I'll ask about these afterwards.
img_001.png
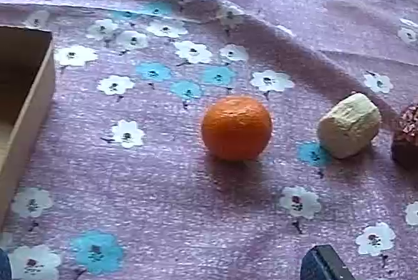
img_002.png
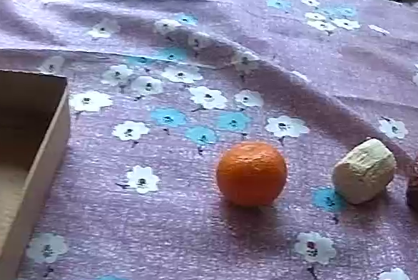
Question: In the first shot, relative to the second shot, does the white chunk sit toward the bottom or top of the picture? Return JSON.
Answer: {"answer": "top"}

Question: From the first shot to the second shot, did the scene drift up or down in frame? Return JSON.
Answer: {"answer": "down"}

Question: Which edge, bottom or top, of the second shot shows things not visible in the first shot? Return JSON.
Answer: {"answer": "top"}

